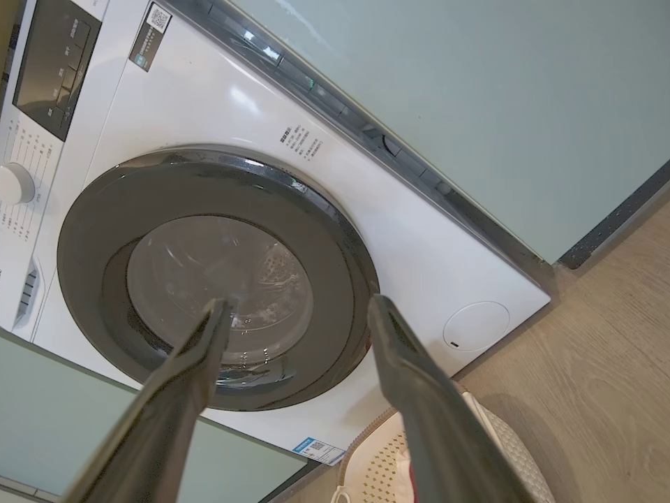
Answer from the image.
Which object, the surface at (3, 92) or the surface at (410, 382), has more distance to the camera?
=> The surface at (3, 92)
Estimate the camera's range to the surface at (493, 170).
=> Roughly 48.4 centimeters
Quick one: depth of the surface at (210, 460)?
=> Roughly 75.4 centimeters
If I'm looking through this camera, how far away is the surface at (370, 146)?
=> Roughly 44.9 centimeters
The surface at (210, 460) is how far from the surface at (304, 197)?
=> Roughly 69.3 centimeters
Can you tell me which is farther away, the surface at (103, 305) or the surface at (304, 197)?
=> The surface at (103, 305)
